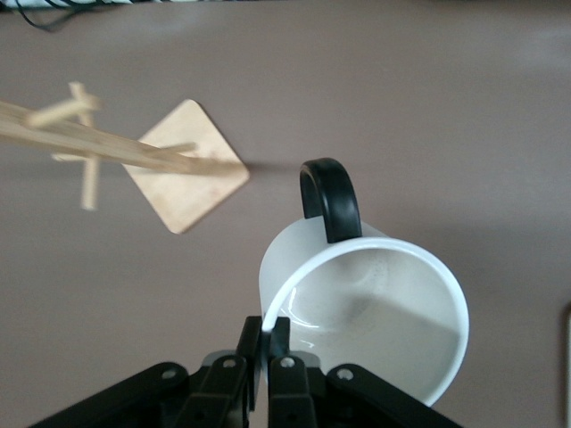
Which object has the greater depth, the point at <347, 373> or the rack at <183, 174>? the rack at <183, 174>
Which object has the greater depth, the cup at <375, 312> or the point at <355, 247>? the cup at <375, 312>
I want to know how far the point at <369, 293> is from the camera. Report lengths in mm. 225 millimetres
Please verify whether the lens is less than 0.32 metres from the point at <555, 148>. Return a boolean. false
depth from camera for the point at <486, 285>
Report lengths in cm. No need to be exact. 51 centimetres
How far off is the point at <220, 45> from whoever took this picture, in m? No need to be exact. 0.55 metres
